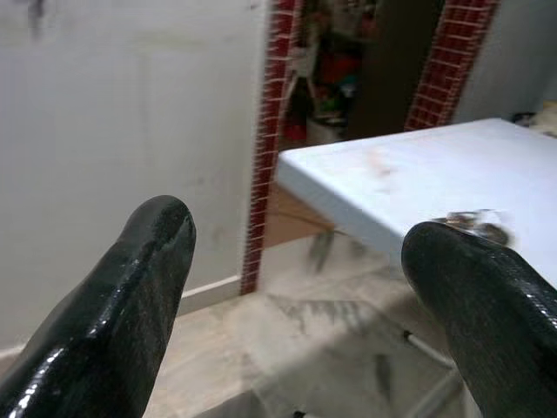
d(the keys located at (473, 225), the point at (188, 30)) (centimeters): 70
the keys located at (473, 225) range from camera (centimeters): 40
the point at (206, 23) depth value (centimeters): 79
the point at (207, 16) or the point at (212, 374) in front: point at (207, 16)
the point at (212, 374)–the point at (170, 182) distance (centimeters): 53
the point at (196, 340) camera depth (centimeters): 105
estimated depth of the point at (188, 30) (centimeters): 78
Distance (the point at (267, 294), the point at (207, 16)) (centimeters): 88
